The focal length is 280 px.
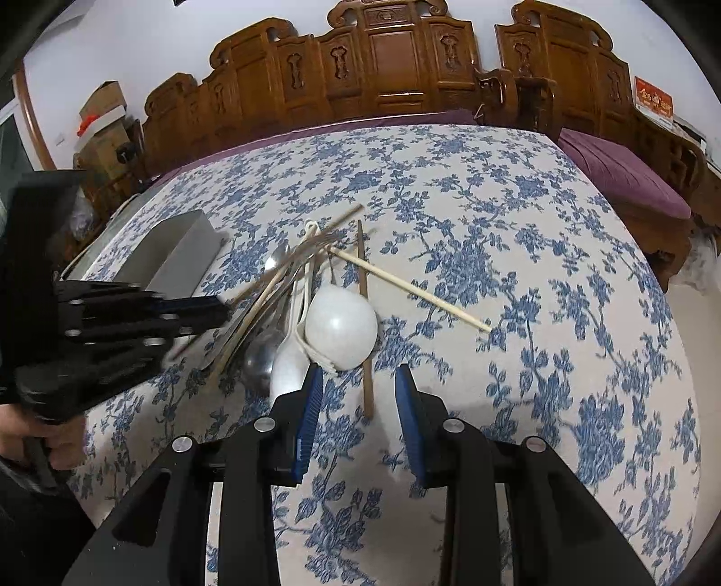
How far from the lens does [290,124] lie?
1.119 metres

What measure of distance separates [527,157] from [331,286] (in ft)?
1.326

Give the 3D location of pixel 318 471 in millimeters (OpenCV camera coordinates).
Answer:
(-25, 102, 146)

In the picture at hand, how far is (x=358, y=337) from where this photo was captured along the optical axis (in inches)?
7.24

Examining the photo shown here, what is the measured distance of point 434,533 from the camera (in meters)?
0.110

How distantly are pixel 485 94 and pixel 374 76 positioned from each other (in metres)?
0.514

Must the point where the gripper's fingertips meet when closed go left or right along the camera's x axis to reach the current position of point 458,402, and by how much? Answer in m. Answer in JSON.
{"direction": "right", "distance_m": 0.061}

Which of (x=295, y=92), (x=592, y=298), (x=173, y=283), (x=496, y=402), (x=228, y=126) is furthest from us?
(x=228, y=126)

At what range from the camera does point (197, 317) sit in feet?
0.504

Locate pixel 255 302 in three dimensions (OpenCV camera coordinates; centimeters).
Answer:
(-9.0, -0.1, 23.0)

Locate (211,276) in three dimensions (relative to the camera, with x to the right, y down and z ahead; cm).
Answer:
(-17.2, -3.3, 29.1)

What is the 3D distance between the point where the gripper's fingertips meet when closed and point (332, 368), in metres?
0.055

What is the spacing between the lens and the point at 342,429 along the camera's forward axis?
16.1 cm

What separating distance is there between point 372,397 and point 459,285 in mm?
113

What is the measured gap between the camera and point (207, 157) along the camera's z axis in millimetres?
1260

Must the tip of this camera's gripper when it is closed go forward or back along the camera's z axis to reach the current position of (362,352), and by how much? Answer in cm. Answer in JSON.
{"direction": "forward", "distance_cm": 5.3}

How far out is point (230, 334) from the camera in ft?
0.748

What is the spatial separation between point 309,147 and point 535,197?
45.4cm

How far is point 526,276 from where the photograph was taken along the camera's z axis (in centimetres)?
20.8

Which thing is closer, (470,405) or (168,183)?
(470,405)

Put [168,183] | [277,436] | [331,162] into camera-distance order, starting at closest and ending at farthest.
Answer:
[277,436]
[331,162]
[168,183]

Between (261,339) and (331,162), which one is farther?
(331,162)

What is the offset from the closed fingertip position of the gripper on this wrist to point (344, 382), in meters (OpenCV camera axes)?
(-0.011, 0.016, 0.053)

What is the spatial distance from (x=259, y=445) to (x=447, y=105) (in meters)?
1.271

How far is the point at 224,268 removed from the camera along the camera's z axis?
0.969ft

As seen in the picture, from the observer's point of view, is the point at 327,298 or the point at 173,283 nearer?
the point at 327,298

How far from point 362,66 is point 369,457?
52.82 inches
